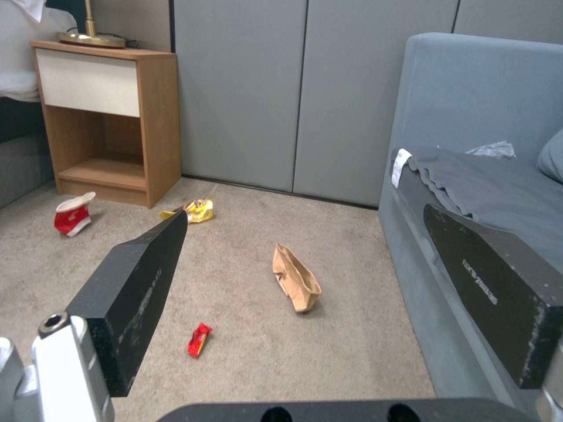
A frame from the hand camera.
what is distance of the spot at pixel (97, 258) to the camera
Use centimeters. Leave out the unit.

85.3

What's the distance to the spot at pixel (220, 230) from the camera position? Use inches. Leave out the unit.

40.1

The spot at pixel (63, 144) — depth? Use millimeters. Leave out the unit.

1112

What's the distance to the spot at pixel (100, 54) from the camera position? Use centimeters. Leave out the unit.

94.1

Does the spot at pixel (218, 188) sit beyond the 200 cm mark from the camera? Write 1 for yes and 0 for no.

0

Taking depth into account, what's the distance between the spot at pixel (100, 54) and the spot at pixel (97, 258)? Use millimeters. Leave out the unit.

509

